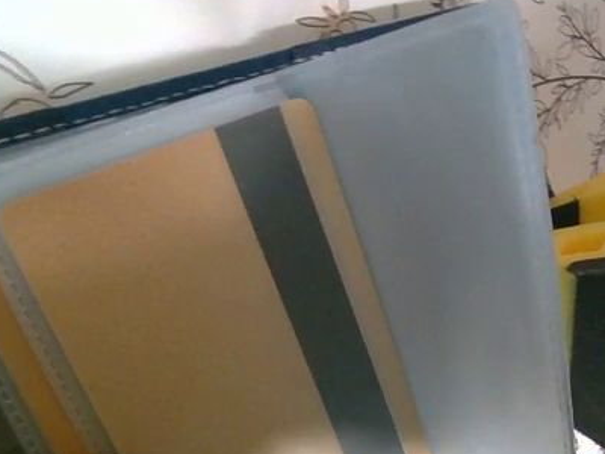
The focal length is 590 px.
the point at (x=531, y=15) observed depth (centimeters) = 16.0
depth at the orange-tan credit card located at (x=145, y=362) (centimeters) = 9.8
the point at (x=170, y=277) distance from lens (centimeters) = 9.9
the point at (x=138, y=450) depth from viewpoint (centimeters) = 9.8
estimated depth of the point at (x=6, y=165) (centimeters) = 9.2
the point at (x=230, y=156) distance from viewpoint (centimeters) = 10.5
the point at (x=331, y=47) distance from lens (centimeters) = 12.8
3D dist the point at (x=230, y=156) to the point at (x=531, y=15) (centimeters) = 10.4
